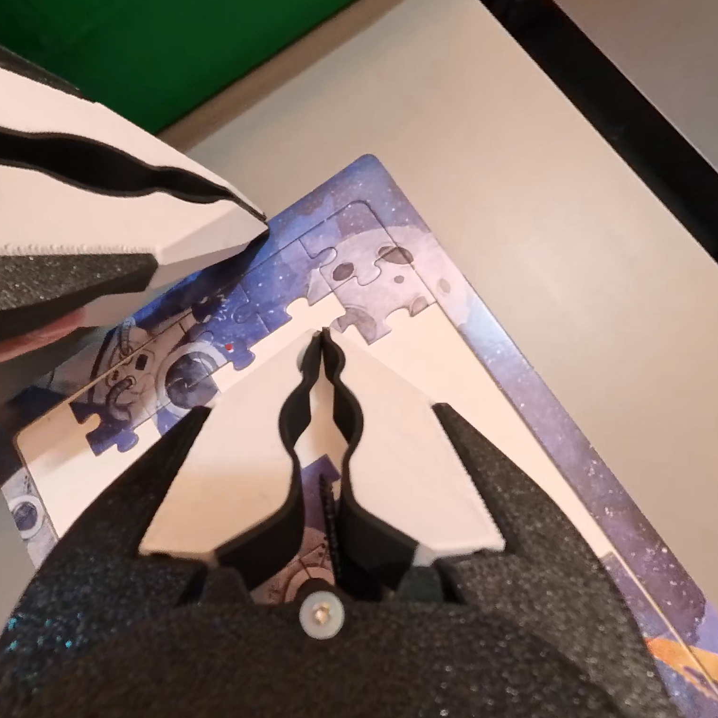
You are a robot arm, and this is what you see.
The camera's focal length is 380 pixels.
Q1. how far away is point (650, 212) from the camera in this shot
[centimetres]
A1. 15.4 centimetres.

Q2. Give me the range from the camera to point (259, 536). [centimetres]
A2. 6.4 centimetres.

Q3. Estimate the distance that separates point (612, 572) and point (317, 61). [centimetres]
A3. 23.4 centimetres.

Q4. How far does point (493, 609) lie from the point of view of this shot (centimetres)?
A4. 5.6 centimetres.

